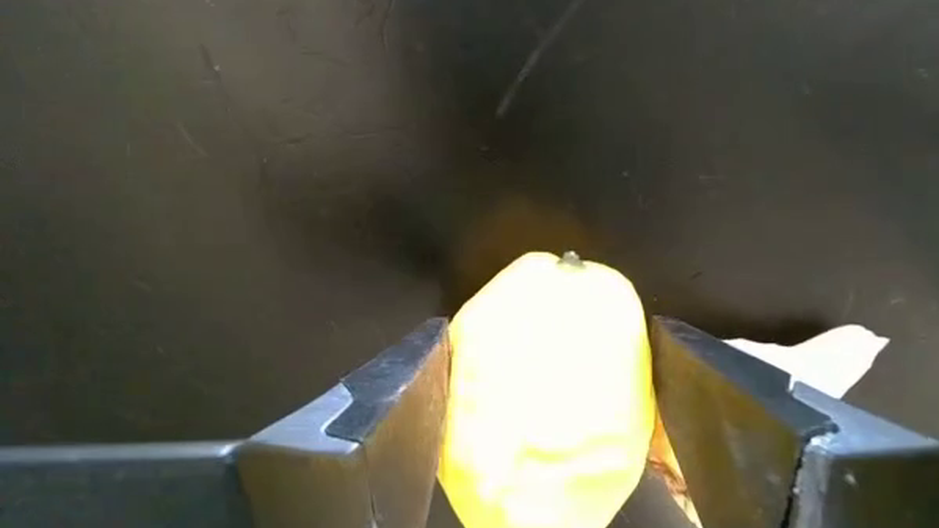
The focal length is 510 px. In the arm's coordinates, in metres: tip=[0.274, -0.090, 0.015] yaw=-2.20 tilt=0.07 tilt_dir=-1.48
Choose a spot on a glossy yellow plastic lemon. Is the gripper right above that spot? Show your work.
Glossy yellow plastic lemon: at (547, 379)
Spot straight below the gripper: (562, 338)
Gap right in the image ≈ -0.004 m
Gap up in the image ≈ -0.002 m
Image right, in the arm's axes = (cos(yaw), sin(yaw)) = (cos(-2.20), sin(-2.20)) = (-0.589, -0.808)
Image up, in the arm's axes = (-sin(yaw), cos(yaw)) = (0.808, -0.589)
Move = gap right * image right + gap up * image up = -0.004 * (-0.589, -0.808) + (-0.002) * (0.808, -0.589) = (0.001, 0.004) m
Goal = tip + move = (0.274, -0.090) + (0.001, 0.004) = (0.275, -0.086) m
Distance to move = sqrt(0.001^2 + 0.004^2) = 0.004 m
Lined up (within 0.02 m)? 0.004 < 0.02, so yes
